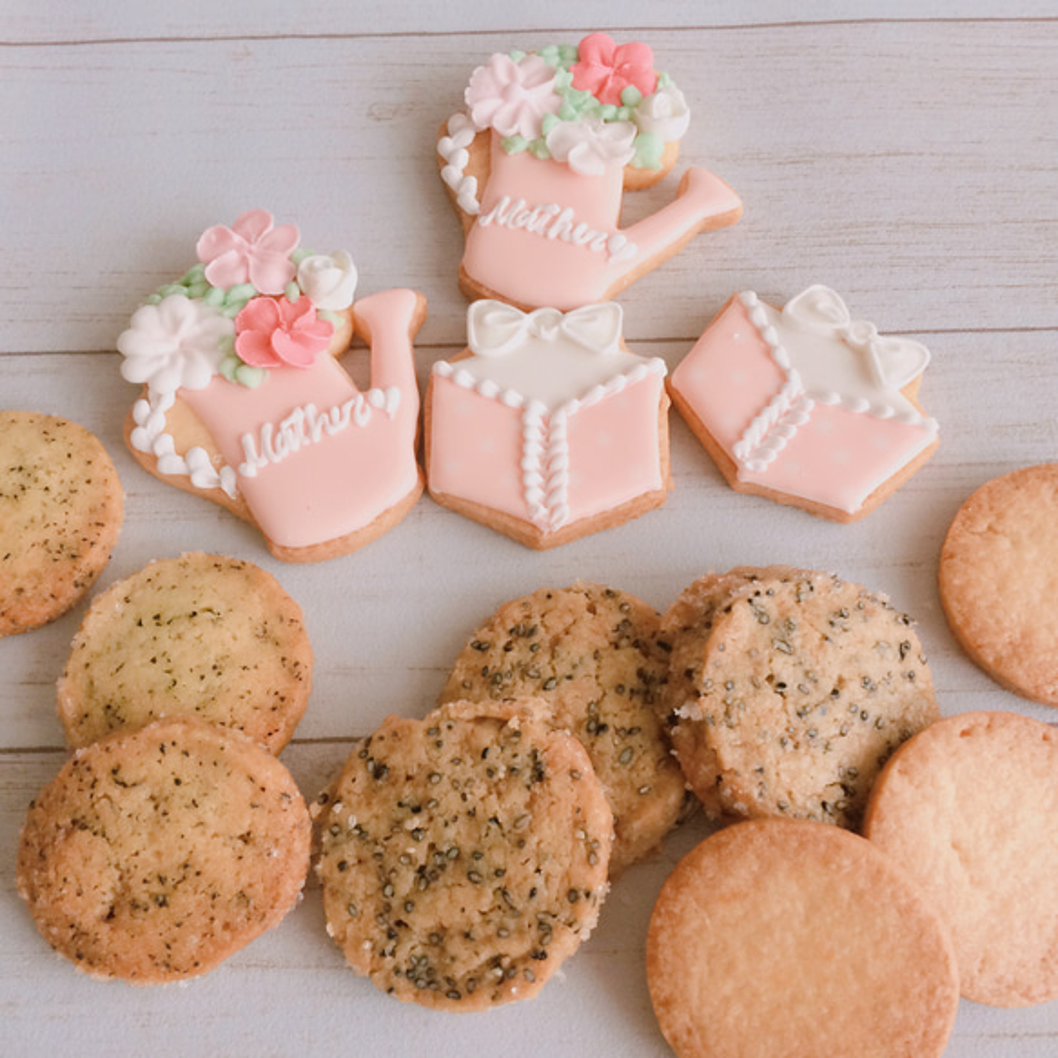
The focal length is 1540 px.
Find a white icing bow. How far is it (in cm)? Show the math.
Pixel: (541, 323)
Endpoints: (467, 327), (619, 325)
Size in pixels = √((619 - 467)² + (327 - 325)²) = 152 px
Actual size ≈ 2.8 cm
Distance from the camera = focal length · actual size / size in pixels = 1540 · 2.8 / 152 = 28.4 cm
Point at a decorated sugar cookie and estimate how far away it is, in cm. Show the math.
Pixel: (278, 391)
Endpoints: (198, 242), (369, 539)
Size in pixels = √((369 - 198)² + (539 - 242)²) = 343 px
Actual size ≈ 6.2 cm
Distance from the camera = focal length · actual size / size in pixels = 1540 · 6.2 / 343 = 27.8 cm
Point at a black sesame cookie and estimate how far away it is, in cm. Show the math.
Pixel: (465, 853)
Endpoints: (400, 999), (530, 701)
Size in pixels = √((530 - 400)² + (999 - 701)²) = 325 px
Actual size ≈ 5.2 cm
Distance from the camera = focal length · actual size / size in pixels = 1540 · 5.2 / 325 = 24.6 cm
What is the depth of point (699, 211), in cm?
29.0
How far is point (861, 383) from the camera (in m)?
0.28
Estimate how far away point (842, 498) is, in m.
0.27
